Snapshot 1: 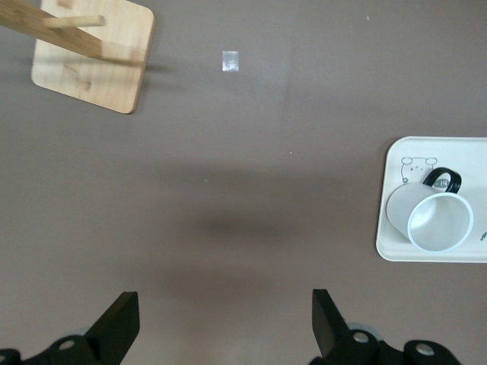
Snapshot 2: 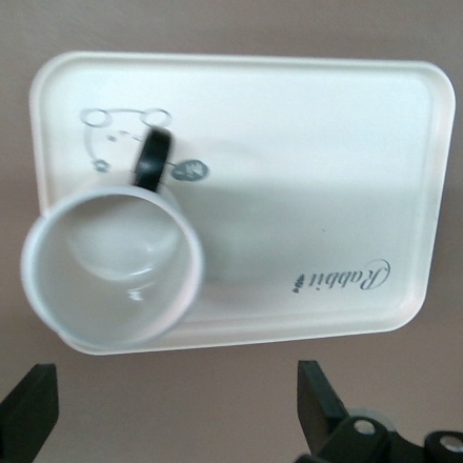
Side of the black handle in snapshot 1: right.
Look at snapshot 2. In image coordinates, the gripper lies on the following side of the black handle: right.
